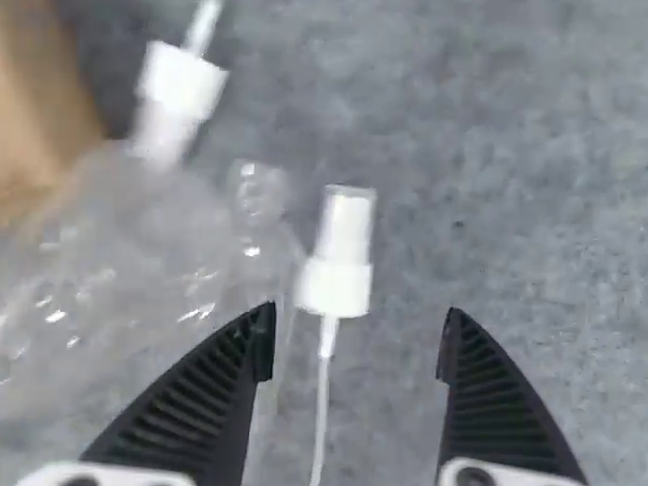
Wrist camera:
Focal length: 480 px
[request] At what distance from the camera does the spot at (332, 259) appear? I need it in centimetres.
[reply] 17.8 cm
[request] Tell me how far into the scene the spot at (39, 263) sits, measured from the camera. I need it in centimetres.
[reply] 17.2 cm
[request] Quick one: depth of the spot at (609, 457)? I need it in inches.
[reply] 7.9 in
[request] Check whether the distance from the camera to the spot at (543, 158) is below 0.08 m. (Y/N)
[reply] N
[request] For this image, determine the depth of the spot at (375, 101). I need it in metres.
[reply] 0.173 m
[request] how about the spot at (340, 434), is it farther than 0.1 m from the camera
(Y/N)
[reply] Y
